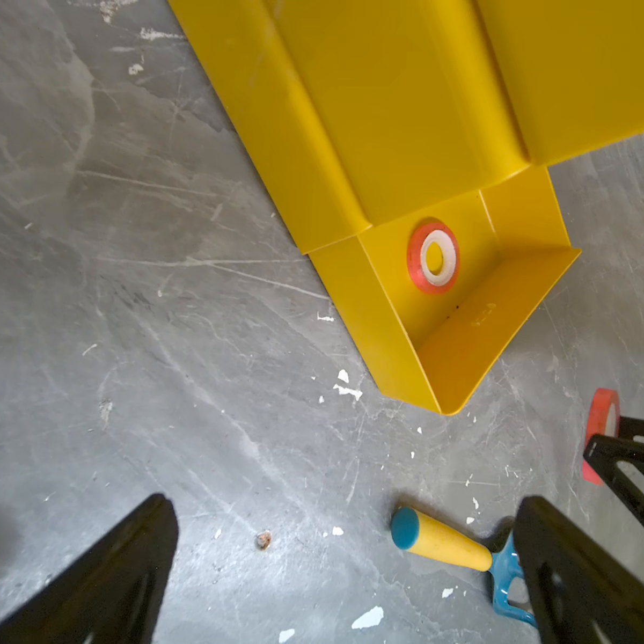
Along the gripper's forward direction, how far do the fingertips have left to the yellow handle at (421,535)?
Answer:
9.4 centimeters
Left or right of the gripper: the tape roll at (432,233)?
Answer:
right
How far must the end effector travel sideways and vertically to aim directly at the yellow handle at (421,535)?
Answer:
right by 5.6 centimeters, down by 15.2 centimeters
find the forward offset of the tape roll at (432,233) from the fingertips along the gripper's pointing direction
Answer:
21.4 centimeters
